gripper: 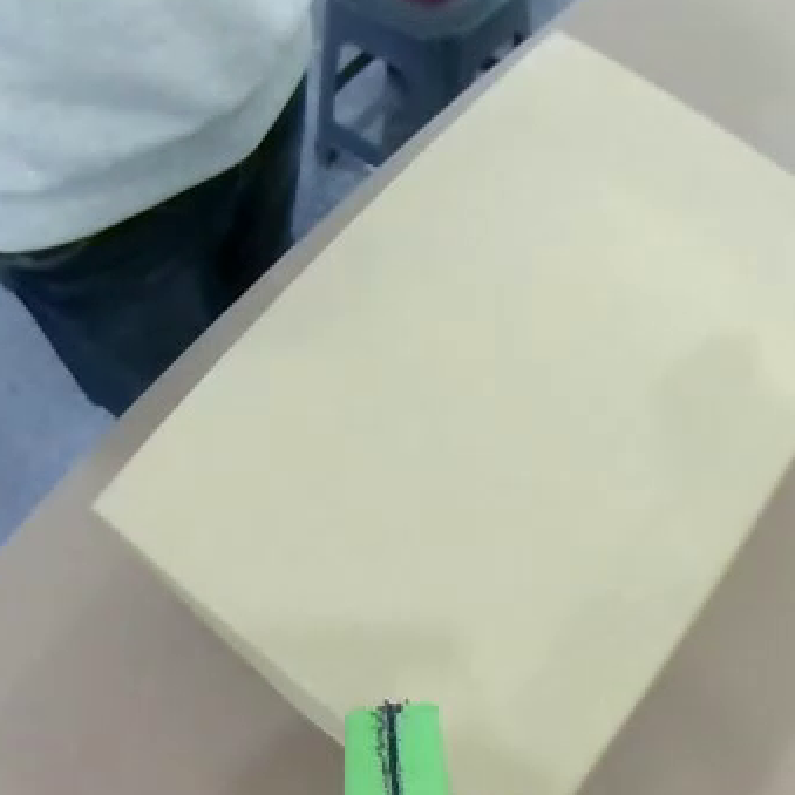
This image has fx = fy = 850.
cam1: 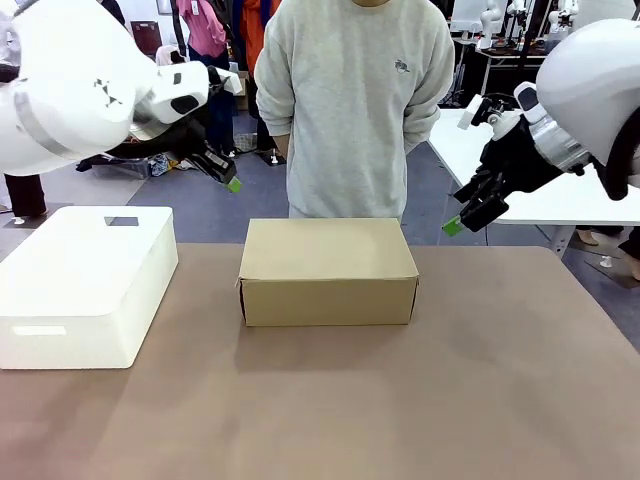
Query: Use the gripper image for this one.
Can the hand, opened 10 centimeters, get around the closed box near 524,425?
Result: No.
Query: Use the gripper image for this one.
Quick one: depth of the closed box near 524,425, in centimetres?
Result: Around 33.7 centimeters.
